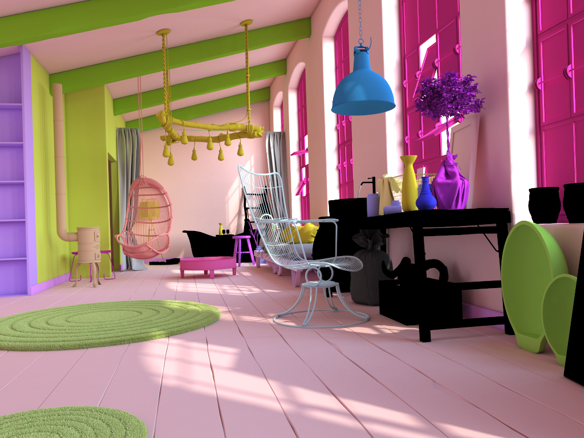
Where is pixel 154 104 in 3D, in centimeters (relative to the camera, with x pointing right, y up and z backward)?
(-263, 229, -965)

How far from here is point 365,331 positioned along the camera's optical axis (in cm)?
348

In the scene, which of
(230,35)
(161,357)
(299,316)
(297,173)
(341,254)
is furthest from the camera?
(297,173)

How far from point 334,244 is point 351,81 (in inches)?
77.1

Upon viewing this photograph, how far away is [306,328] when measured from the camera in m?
3.66

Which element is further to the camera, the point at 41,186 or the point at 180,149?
the point at 180,149

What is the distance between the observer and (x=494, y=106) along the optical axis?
11.3 ft

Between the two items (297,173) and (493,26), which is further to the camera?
(297,173)

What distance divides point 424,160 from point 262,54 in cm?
550

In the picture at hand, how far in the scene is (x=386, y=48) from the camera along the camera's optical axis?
210 inches

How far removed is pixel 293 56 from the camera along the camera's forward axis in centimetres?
953

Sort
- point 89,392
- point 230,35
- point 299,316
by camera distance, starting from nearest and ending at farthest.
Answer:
1. point 89,392
2. point 299,316
3. point 230,35

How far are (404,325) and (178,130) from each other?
9.41 m

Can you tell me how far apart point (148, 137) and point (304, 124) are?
4097 mm

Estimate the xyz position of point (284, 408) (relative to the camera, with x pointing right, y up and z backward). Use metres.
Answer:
(-0.03, -0.75, -2.06)

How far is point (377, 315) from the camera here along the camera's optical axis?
4076 millimetres

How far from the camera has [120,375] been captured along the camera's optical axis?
8.55ft

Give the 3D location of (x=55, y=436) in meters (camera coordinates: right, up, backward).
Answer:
(-0.83, -0.74, -1.78)

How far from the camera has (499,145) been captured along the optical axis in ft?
11.2

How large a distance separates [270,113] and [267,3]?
516 cm

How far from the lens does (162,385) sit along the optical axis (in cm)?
241

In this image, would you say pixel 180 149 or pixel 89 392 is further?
pixel 180 149

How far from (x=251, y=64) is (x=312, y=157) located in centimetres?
279
